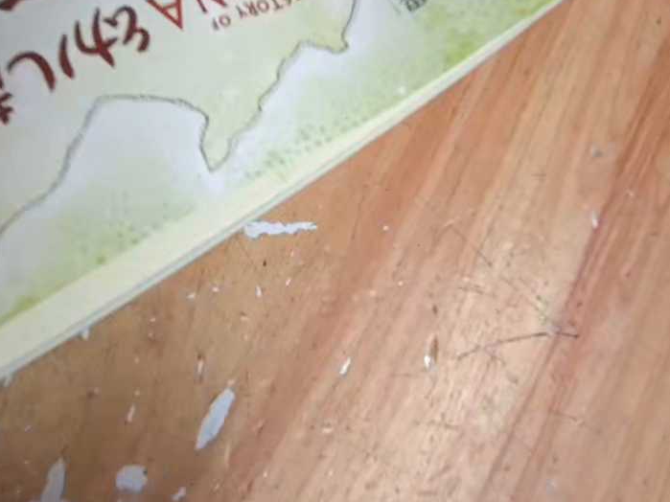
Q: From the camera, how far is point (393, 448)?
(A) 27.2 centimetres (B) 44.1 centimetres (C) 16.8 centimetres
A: (C)
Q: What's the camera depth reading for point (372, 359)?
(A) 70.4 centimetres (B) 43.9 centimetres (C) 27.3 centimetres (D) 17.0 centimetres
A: (D)
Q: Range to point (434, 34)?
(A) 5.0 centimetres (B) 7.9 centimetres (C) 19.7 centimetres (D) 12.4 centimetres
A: (D)
